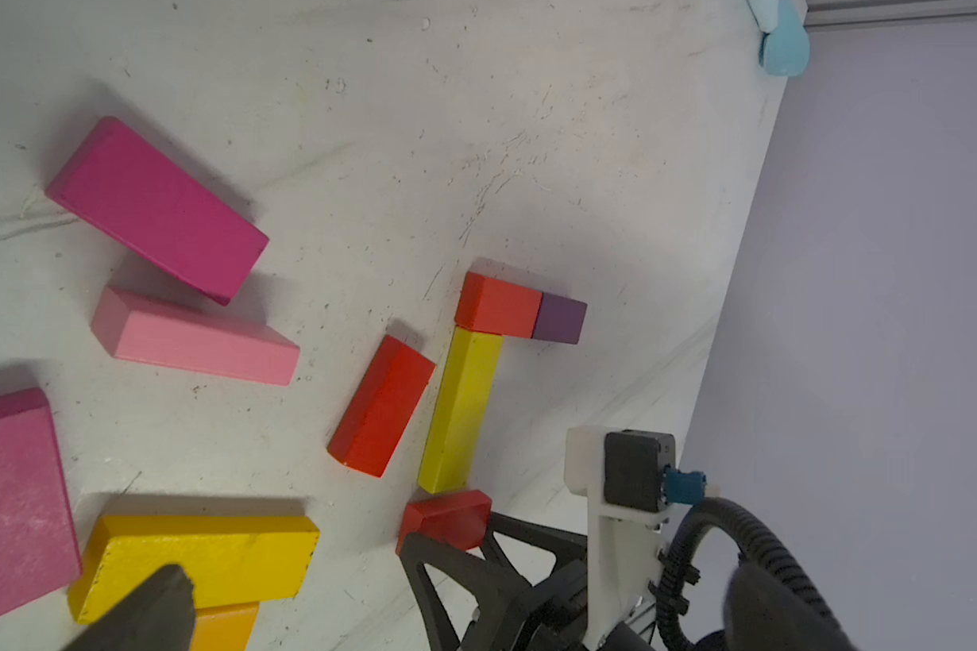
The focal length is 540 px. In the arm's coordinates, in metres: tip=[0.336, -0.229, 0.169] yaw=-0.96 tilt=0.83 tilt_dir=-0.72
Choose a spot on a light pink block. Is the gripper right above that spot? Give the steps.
Light pink block: pixel (197, 339)
Spot straight below the gripper: (195, 379)
Gap right in the picture ≈ 0.002 m
Gap up in the picture ≈ 0.012 m
Picture right, in the arm's axes = (cos(yaw), sin(yaw)) = (cos(-0.96), sin(-0.96)) = (0.574, -0.819)
Picture up, in the arm's axes = (-sin(yaw), cos(yaw)) = (0.819, 0.574)
Move = gap right × picture right + gap up × picture up = 0.002 × (0.574, -0.819) + 0.012 × (0.819, 0.574) = (0.011, 0.005) m
Target = tip + move = (0.336, -0.229) + (0.011, 0.005) = (0.347, -0.224) m
Length of the move = √(0.011² + 0.005²) = 0.012 m
Lined up (within 0.02 m)? 0.012 < 0.02, so yes
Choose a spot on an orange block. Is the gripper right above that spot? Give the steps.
Orange block: pixel (218, 639)
Spot straight below the gripper: (195, 379)
Gap right in the picture ≈ -0.002 m
Gap up in the picture ≈ -0.115 m
Picture right, in the arm's axes = (cos(yaw), sin(yaw)) = (cos(-0.96), sin(-0.96)) = (0.574, -0.819)
Picture up, in the arm's axes = (-sin(yaw), cos(yaw)) = (0.819, 0.574)
Move = gap right × picture right + gap up × picture up = -0.002 × (0.574, -0.819) + (-0.115) × (0.819, 0.574) = (-0.095, -0.064) m
Target = tip + move = (0.336, -0.229) + (-0.095, -0.064) = (0.241, -0.293) m
Length of the move = √((-0.095)² + (-0.064)²) = 0.115 m
Lined up (within 0.02 m)? 0.115 ≥ 0.02, so no
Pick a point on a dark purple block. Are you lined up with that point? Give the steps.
Dark purple block: pixel (561, 317)
Spot straight below the gripper: (195, 379)
Gap right in the picture ≈ 0.236 m
Gap up in the picture ≈ -0.045 m (measured parallel to the ground, though from here the point appears above the landing spot)
Picture right, in the arm's axes = (cos(yaw), sin(yaw)) = (cos(-0.96), sin(-0.96)) = (0.574, -0.819)
Picture up, in the arm's axes = (-sin(yaw), cos(yaw)) = (0.819, 0.574)
Move = gap right × picture right + gap up × picture up = 0.236 × (0.574, -0.819) + (-0.045) × (0.819, 0.574) = (0.099, -0.219) m
Target = tip + move = (0.336, -0.229) + (0.099, -0.219) = (0.435, -0.448) m
Length of the move = √(0.099² + (-0.219)²) = 0.240 m
Lined up (within 0.02 m)? 0.240 ≥ 0.02, so no
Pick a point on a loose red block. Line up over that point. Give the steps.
Loose red block: pixel (385, 406)
Spot straight below the gripper: (195, 379)
Gap right in the picture ≈ 0.088 m
Gap up in the picture ≈ -0.049 m
Picture right, in the arm's axes = (cos(yaw), sin(yaw)) = (cos(-0.96), sin(-0.96)) = (0.574, -0.819)
Picture up, in the arm's axes = (-sin(yaw), cos(yaw)) = (0.819, 0.574)
Move = gap right × picture right + gap up × picture up = 0.088 × (0.574, -0.819) + (-0.049) × (0.819, 0.574) = (0.010, -0.100) m
Target = tip + move = (0.336, -0.229) + (0.010, -0.100) = (0.346, -0.329) m
Length of the move = √(0.010² + (-0.100)²) = 0.100 m
Lined up before moving (within 0.02 m)? 0.100 ≥ 0.02, so no
